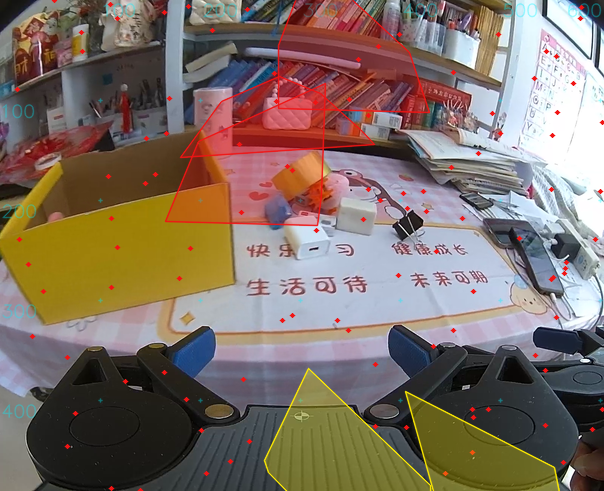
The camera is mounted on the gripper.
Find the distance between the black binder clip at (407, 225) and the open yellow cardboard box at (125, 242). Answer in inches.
approx. 13.9in
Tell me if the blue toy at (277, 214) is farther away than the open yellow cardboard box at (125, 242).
yes
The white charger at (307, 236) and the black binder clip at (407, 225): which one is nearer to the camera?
the white charger
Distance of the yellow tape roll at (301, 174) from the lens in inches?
approx. 15.4in
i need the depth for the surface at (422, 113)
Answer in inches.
approx. 30.2in
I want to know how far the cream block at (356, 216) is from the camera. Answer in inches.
approx. 15.1in
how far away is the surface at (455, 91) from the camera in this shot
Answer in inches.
approx. 26.9in
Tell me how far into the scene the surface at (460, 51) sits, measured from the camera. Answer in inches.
approx. 20.1in
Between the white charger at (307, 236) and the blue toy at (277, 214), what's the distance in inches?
approx. 2.7in
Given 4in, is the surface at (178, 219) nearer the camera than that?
no
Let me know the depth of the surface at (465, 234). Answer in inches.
approx. 17.4in
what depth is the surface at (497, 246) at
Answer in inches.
approx. 16.8in
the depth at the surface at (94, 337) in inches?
approx. 8.5in
